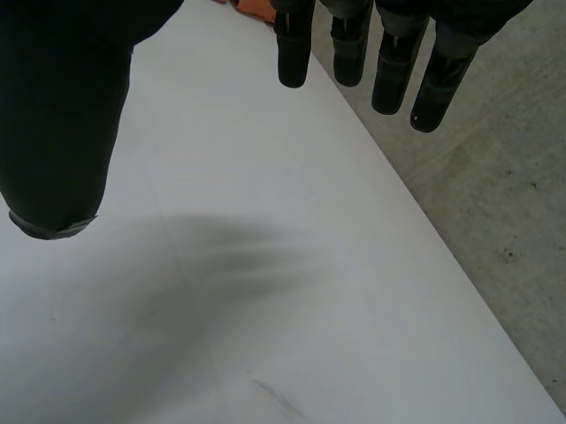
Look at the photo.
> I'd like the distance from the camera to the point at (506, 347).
0.528m from the camera.
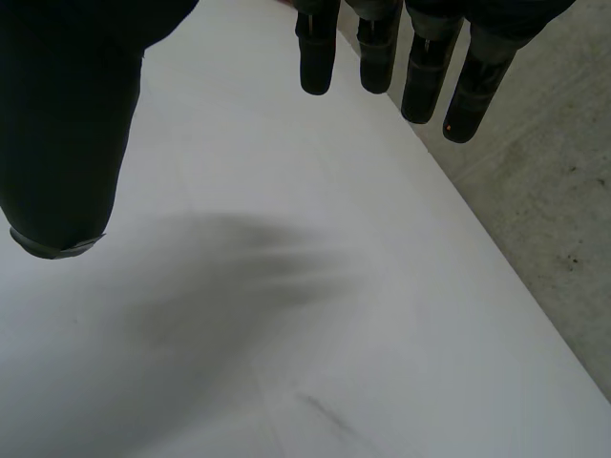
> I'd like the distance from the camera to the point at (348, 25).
0.838m from the camera.
